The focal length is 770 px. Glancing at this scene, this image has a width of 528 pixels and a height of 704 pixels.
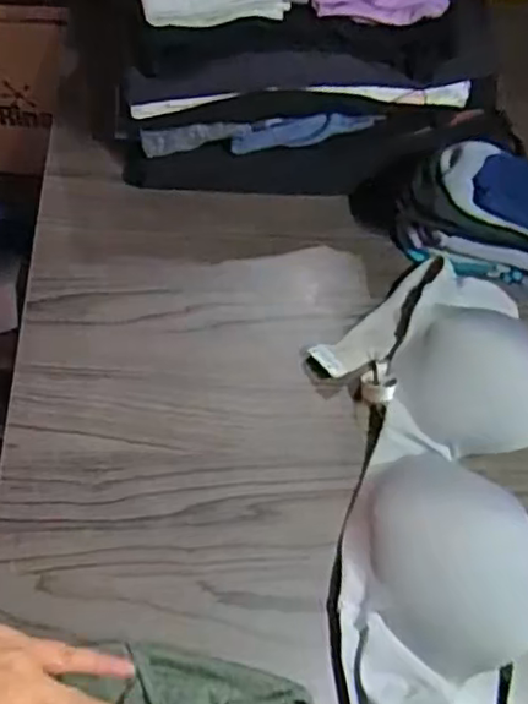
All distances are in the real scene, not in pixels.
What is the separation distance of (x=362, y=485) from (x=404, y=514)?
43 mm

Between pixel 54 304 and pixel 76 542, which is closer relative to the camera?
pixel 76 542

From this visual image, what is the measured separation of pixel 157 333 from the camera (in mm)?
645

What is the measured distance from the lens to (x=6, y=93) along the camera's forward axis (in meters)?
0.989

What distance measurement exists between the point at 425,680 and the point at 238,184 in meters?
0.450

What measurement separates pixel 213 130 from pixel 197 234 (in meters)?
0.094

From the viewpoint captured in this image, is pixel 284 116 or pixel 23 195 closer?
pixel 284 116

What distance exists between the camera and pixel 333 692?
0.537m

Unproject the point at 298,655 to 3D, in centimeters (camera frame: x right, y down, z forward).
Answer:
(2.0, 20.0, 54.6)

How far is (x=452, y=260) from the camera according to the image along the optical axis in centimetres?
68.9

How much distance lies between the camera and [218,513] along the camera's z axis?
0.579 meters

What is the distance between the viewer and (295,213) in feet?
2.326

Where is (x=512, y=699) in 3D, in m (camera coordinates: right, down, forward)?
(0.158, 0.222, 0.549)

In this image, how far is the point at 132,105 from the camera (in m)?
0.618

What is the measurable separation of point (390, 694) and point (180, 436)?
222 mm

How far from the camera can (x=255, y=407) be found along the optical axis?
624mm

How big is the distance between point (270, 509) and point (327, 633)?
8.9 cm

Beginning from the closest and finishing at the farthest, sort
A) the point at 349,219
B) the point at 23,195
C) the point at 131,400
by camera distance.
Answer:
the point at 131,400
the point at 349,219
the point at 23,195

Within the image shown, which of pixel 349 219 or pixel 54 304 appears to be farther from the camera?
pixel 349 219

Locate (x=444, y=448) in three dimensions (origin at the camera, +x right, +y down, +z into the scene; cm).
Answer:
(13.3, 7.0, 61.0)

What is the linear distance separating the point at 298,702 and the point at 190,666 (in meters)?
0.071

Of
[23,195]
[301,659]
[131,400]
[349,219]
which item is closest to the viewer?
[301,659]

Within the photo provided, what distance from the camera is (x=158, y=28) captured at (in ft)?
1.896
